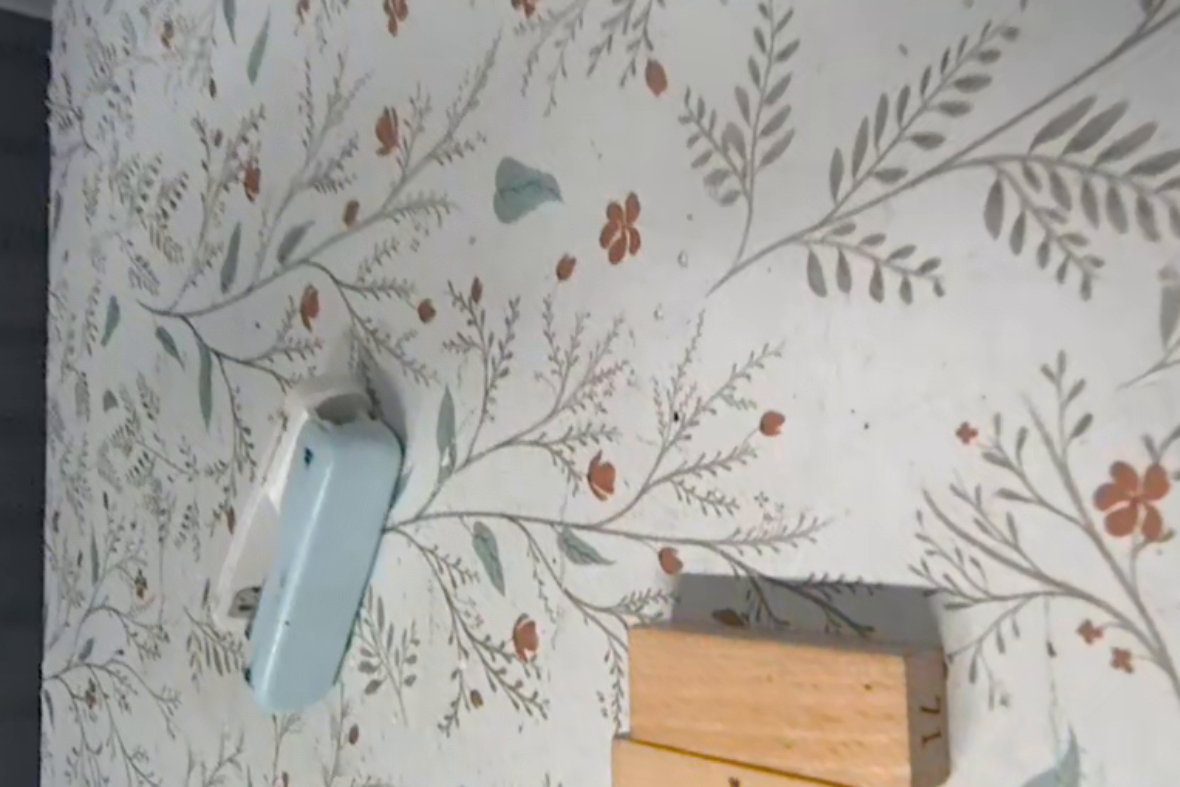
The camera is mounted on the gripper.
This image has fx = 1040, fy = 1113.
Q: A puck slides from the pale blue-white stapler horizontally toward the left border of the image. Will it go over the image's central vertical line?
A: no
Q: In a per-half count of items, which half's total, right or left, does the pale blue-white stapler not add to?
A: right
